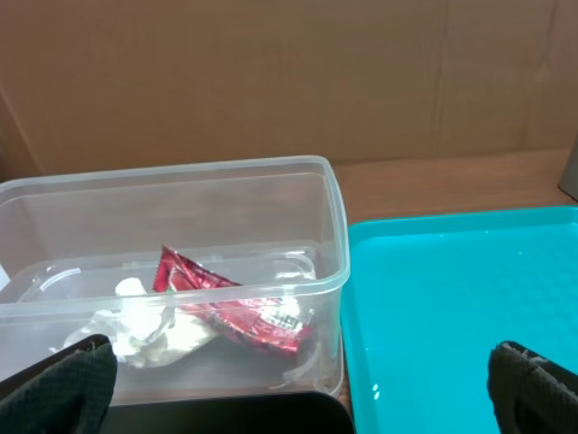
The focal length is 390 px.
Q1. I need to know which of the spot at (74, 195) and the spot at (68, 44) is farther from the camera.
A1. the spot at (68, 44)

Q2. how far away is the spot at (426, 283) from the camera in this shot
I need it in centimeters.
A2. approx. 35.4 cm

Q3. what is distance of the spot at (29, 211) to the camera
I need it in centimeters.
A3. approx. 39.0 cm

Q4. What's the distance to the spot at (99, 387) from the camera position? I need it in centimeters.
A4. approx. 9.0 cm

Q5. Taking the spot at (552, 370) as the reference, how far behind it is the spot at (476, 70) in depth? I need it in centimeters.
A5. approx. 46.6 cm

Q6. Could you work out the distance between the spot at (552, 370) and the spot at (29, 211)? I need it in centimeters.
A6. approx. 44.1 cm

